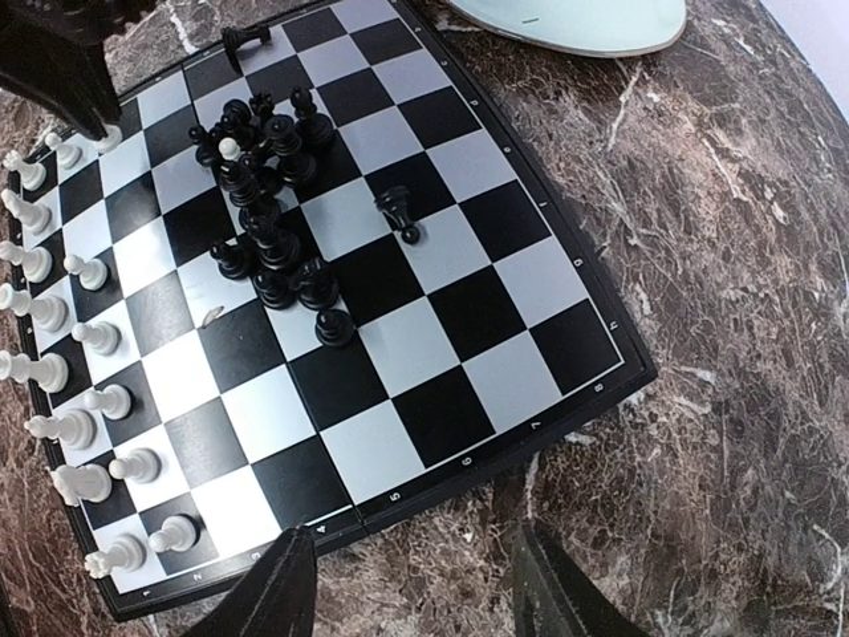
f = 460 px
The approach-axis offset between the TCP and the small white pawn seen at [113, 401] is 73 mm.
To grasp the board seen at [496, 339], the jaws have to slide right.
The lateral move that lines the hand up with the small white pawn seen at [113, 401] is 131 mm left.
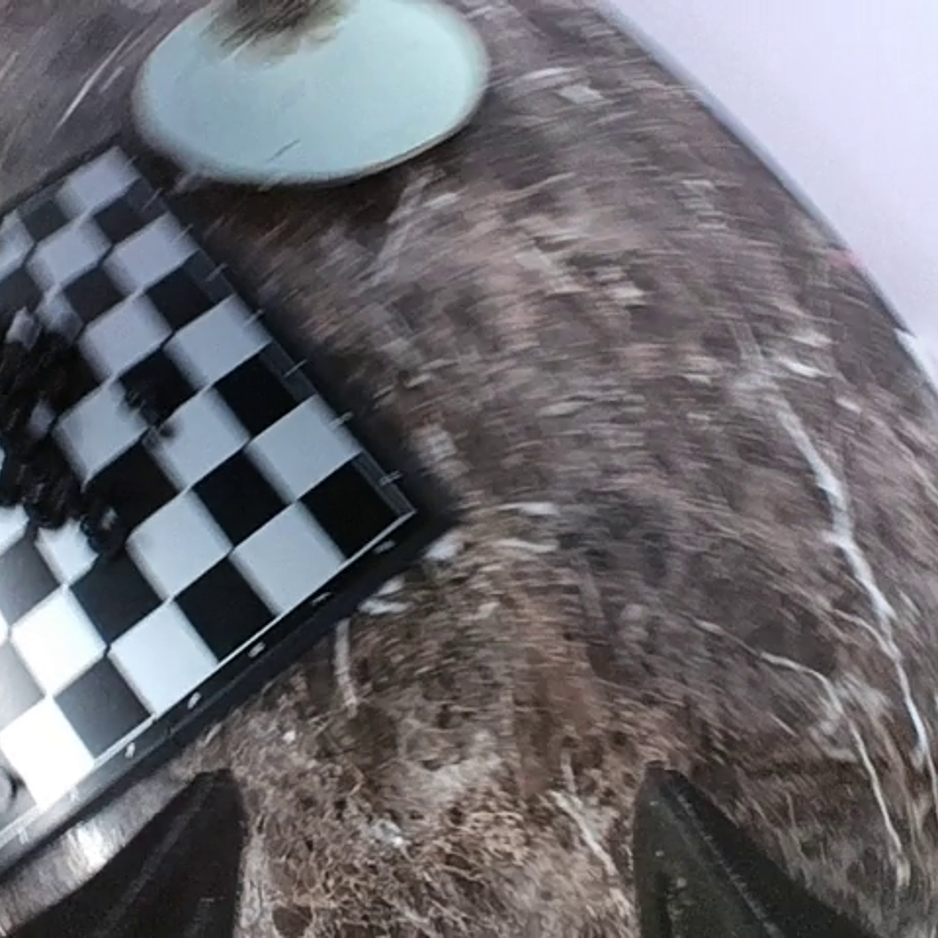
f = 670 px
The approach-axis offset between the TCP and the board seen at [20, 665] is 106 mm.
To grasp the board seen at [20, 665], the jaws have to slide left.
